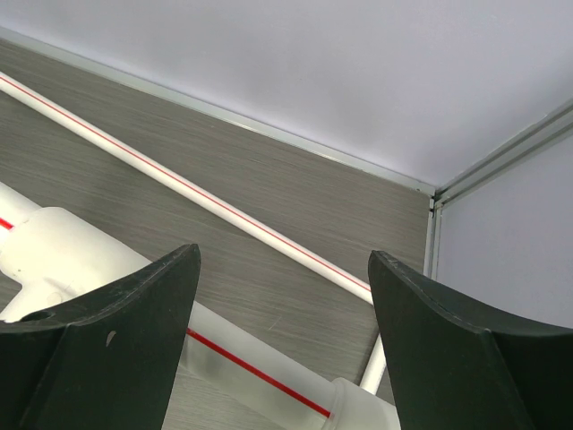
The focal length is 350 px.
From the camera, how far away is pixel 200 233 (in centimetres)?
55.2

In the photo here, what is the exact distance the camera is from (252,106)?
25.21 inches

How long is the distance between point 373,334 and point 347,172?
292mm

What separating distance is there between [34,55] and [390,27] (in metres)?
0.587

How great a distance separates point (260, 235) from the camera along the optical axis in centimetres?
55.4

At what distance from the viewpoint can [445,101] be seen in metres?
0.531

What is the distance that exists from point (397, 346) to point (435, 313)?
0.035m

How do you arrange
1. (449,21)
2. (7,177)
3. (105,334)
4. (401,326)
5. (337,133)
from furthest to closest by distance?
(337,133) > (7,177) > (449,21) > (401,326) > (105,334)

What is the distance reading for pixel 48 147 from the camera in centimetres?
54.3

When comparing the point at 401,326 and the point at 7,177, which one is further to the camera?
the point at 7,177

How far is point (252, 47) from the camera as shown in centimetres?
52.6

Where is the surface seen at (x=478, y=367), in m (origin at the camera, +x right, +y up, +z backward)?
(0.035, -0.028, -0.064)

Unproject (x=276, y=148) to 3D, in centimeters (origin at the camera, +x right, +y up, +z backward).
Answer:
(-2.1, 12.2, -64.4)

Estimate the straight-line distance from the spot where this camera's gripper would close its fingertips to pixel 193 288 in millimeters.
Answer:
39

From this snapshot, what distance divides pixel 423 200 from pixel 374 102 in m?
0.230

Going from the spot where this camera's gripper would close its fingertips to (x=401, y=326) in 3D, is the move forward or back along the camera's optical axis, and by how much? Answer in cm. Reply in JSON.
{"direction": "back", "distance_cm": 4.2}

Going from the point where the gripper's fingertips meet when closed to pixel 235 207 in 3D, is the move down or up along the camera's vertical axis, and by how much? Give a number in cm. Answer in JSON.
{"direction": "up", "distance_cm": 3.0}

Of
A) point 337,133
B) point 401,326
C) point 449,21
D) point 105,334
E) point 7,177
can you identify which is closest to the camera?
point 105,334

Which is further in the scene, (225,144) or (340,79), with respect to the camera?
(225,144)

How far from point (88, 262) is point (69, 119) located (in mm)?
513

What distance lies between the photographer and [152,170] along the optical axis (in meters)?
0.545

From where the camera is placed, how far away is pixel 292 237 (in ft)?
1.926

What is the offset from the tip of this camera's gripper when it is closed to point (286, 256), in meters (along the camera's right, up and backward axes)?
(0.000, -0.050, -0.422)

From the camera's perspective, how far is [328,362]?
52.7cm

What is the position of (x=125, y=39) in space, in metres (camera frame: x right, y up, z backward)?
(-0.268, 0.289, -0.574)

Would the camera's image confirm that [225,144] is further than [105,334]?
Yes

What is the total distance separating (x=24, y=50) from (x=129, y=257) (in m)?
0.664
